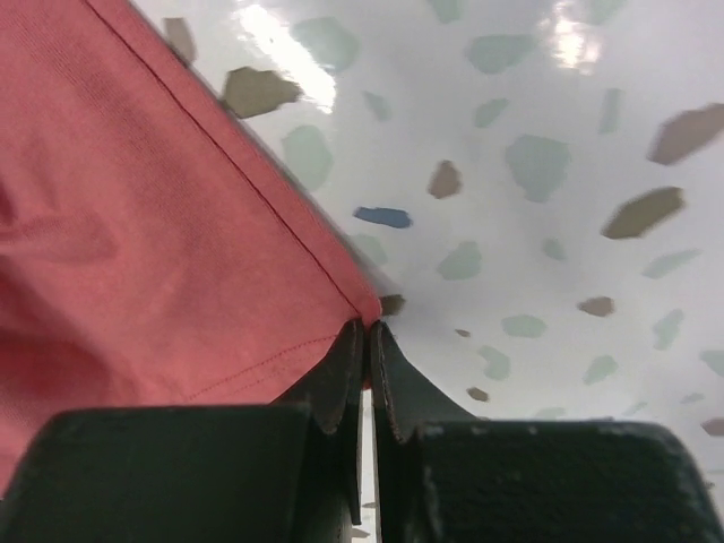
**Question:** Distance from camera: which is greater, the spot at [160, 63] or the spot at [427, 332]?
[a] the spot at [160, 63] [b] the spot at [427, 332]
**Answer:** [b] the spot at [427, 332]

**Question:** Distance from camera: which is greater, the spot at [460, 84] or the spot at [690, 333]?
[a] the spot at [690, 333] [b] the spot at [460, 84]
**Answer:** [a] the spot at [690, 333]

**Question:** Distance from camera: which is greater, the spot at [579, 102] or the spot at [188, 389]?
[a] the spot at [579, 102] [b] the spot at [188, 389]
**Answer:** [b] the spot at [188, 389]

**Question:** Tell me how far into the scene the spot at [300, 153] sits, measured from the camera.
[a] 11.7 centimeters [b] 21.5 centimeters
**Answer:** [a] 11.7 centimeters

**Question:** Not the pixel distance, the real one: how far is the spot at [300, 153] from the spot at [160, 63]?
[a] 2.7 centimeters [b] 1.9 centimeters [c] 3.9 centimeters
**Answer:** [c] 3.9 centimeters

